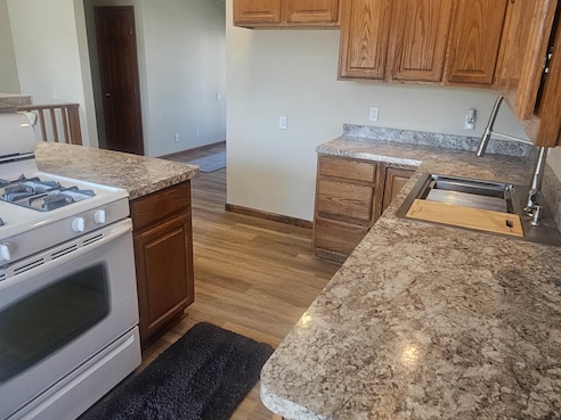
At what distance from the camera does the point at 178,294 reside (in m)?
2.25

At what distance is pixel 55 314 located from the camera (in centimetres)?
149

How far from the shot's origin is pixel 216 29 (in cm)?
671

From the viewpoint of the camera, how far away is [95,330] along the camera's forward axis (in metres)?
1.65

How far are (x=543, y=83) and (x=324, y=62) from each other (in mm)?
2900

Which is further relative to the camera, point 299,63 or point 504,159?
point 299,63

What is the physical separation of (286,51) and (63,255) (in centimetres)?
266

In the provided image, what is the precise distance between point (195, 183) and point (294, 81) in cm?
218

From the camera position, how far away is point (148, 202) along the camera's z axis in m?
1.86

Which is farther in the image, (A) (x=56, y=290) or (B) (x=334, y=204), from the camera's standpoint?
(B) (x=334, y=204)

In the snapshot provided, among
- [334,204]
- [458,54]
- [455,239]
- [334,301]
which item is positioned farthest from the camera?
[334,204]

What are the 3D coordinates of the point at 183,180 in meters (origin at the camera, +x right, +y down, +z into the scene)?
(-0.51, -0.16, 2.05)

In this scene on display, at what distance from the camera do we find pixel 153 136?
231 inches

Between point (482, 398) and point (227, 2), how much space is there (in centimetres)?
374

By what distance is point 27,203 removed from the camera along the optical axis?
150 centimetres

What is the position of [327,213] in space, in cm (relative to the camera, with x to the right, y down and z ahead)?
(37, 2, 303)

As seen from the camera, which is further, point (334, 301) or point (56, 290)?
point (56, 290)

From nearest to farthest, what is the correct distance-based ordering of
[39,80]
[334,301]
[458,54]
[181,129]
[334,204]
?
[334,301] → [458,54] → [334,204] → [39,80] → [181,129]

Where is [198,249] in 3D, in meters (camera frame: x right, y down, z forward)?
(-0.69, 0.33, 3.33)

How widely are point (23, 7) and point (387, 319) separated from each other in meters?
5.70

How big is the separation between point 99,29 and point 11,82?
1.56 metres

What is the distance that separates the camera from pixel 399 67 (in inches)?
107

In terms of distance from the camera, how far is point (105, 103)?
614cm
